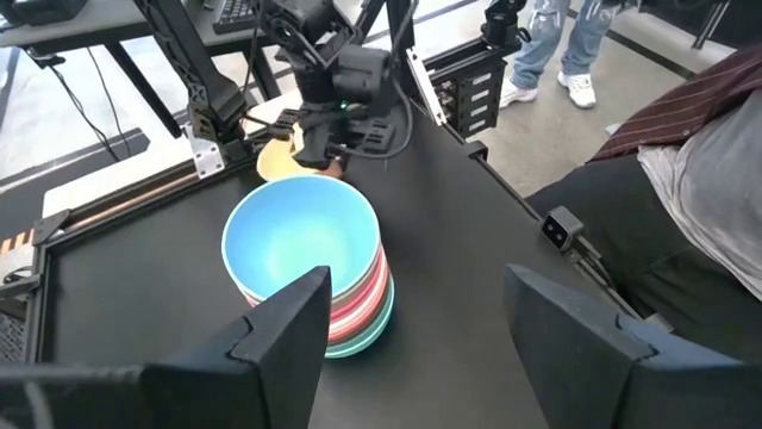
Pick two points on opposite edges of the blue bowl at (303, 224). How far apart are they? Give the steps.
True span ~ 14.8 cm
Edge pixels: (222, 242), (379, 232)
Apparent span = sqrt((379 - 222)**2 + (242 - 232)**2) = 157 px
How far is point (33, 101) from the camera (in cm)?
270.8
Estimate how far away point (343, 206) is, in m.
0.413
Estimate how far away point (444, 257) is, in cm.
55.9
